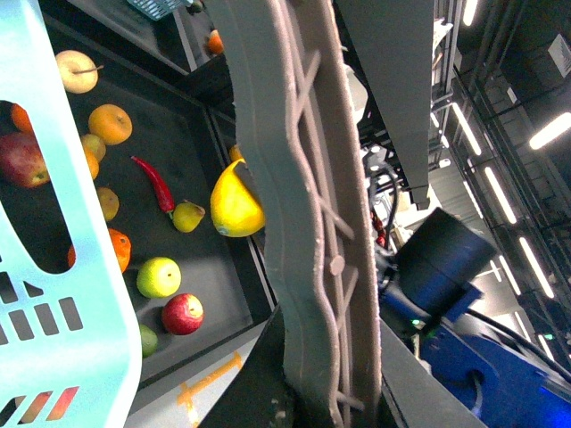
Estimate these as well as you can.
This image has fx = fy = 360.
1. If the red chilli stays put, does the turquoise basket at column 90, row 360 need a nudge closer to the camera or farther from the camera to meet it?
farther
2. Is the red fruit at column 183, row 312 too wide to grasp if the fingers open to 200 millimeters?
no
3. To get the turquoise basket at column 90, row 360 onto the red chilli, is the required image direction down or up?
up
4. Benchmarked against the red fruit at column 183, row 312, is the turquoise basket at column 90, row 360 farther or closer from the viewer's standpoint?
closer
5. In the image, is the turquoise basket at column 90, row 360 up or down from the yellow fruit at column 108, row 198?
down
